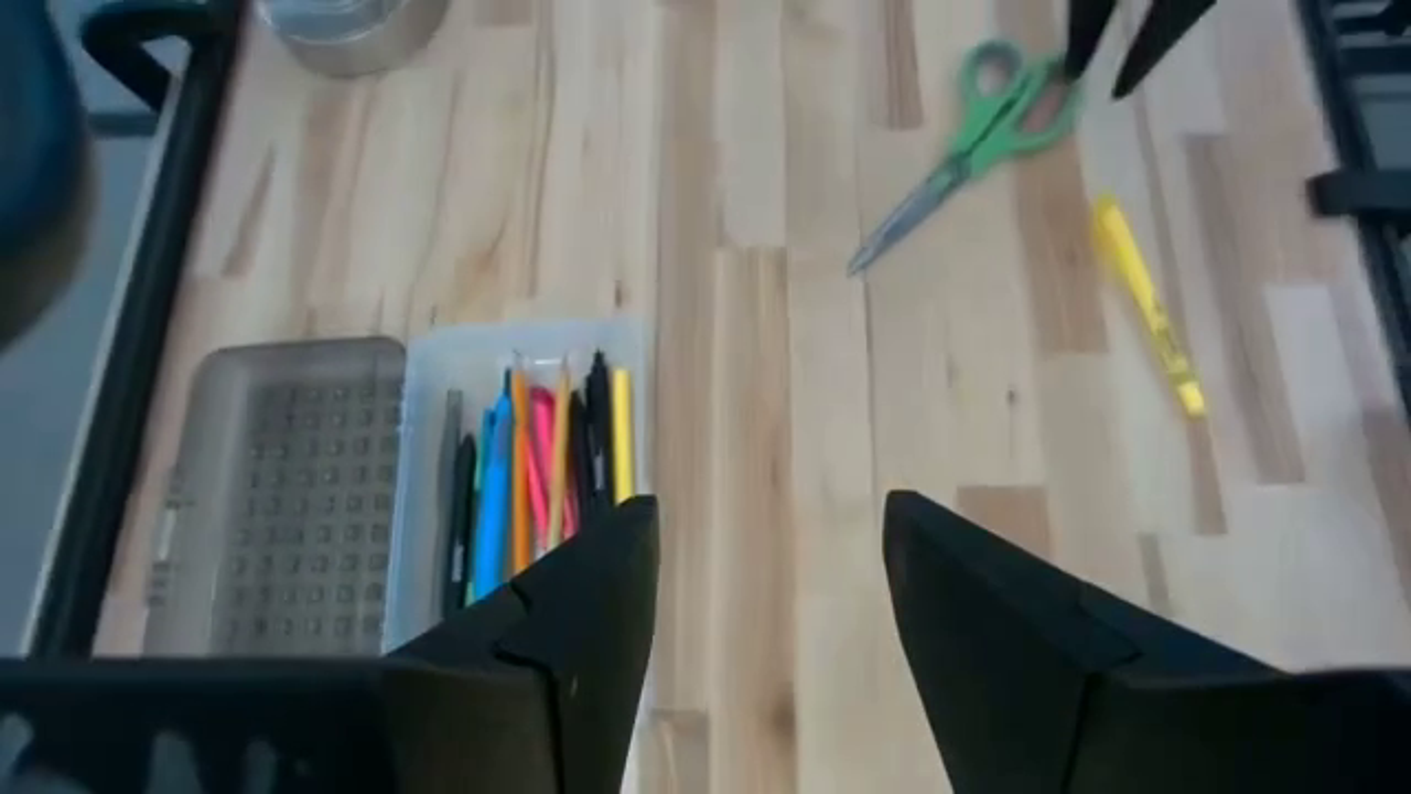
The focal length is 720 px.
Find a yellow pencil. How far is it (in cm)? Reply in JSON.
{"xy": [625, 428], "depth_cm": 39.7}
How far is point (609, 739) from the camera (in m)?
0.079
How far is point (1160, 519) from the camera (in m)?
0.369
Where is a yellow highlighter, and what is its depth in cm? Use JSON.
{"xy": [1110, 221], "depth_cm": 40.8}
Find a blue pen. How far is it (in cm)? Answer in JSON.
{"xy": [492, 528], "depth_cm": 38.3}
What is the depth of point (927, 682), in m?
0.091
